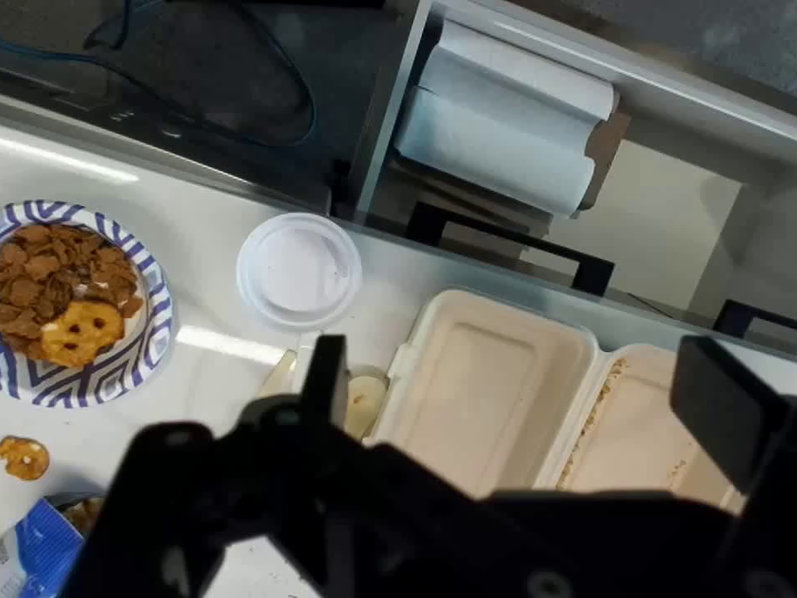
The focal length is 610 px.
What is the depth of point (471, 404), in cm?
51.6
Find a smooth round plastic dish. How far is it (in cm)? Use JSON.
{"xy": [301, 270], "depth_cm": 47.0}
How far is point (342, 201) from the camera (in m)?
0.794
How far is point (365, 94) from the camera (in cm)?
126.4
